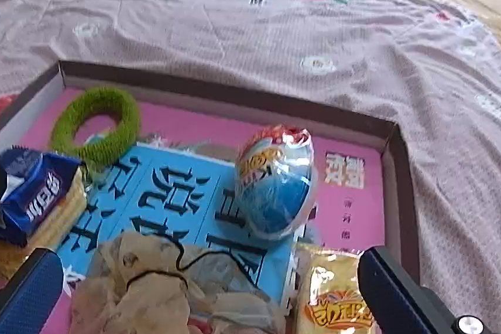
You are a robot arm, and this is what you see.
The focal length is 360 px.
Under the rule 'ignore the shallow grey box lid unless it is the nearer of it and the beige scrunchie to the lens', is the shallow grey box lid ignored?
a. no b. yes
b. yes
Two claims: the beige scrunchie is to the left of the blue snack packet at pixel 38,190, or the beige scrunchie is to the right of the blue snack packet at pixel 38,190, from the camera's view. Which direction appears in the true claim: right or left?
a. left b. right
b. right
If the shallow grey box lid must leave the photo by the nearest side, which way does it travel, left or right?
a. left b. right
b. right
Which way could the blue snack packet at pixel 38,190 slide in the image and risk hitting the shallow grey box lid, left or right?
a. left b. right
b. right
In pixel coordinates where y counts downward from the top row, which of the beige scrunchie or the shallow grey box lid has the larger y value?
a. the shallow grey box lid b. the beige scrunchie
b. the beige scrunchie
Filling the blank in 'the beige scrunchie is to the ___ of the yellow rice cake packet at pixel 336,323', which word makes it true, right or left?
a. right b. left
b. left
